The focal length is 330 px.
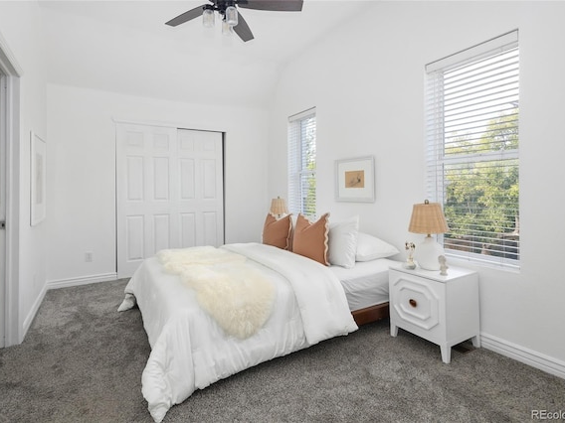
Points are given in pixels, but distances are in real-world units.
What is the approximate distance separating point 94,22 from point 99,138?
1.33 meters

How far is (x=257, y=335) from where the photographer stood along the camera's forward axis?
6.62ft

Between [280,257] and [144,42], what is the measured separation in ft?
10.0

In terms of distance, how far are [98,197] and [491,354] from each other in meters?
4.42

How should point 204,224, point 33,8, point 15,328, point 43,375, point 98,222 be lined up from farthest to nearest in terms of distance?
point 204,224, point 98,222, point 33,8, point 15,328, point 43,375

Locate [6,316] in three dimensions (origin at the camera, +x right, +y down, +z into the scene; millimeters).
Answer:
(-2012, 765, 2344)

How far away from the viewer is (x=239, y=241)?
5150 mm

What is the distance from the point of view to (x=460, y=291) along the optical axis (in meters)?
2.24

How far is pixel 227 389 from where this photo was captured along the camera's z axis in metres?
1.87

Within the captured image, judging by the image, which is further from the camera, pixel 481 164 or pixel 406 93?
pixel 406 93

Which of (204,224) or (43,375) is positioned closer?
(43,375)

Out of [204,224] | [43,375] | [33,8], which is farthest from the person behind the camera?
[204,224]

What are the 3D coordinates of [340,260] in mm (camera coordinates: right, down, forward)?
(489, 415, 2754)

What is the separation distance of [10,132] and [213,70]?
8.69 feet

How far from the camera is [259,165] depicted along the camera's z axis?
17.4ft

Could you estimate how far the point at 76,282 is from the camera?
13.2ft

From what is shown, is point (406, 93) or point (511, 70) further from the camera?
point (406, 93)

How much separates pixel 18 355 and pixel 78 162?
2521mm

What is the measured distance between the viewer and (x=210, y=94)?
4.71 metres

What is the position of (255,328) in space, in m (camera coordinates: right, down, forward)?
(-0.17, 0.71, 1.98)

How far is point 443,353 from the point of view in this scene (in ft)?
7.08

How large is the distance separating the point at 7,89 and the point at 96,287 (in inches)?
93.6

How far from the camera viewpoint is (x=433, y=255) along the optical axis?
7.78 ft
